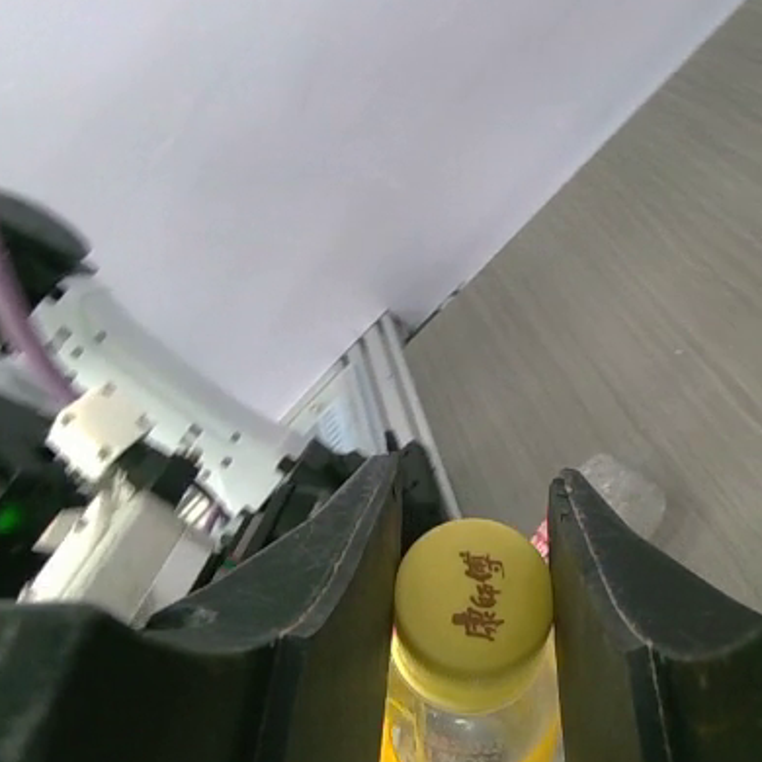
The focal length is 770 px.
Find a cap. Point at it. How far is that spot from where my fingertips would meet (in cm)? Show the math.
Where the fingertips would meet: pixel (474, 476), depth ≈ 14.9 cm
Cap: pixel (471, 585), depth ≈ 13.7 cm
Forward = object depth - fingertip depth = 13.7 - 14.9 = -1.2 cm
Right of the fingertips ≈ 0.0 cm
Down from the fingertips ≈ 1.8 cm
Distance = √(forward² + right² + down²) = √((-1.2)² + 0.0² + 1.8²) = 2.2 cm
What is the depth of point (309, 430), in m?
0.851
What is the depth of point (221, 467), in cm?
51.5
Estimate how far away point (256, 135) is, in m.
0.705
